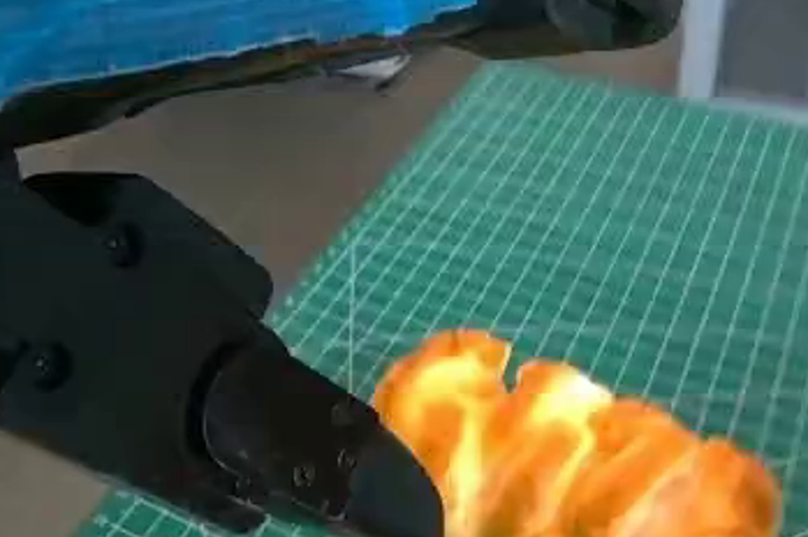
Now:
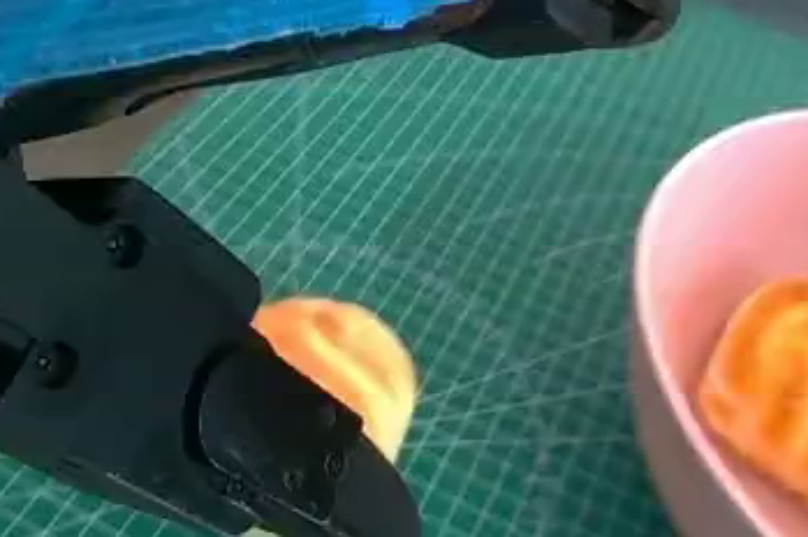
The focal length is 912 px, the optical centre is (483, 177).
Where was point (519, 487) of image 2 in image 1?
out of view
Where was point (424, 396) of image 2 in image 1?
out of view
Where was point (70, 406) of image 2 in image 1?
on the gripper
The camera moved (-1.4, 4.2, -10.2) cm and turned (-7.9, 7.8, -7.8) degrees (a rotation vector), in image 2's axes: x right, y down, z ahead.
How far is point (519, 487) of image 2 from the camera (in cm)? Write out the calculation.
Match in image 1: out of view, so can't triangulate
Depth ~ 29.7 cm
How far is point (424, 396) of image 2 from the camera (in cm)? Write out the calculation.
Match in image 1: out of view, so can't triangulate
Depth ~ 31.5 cm
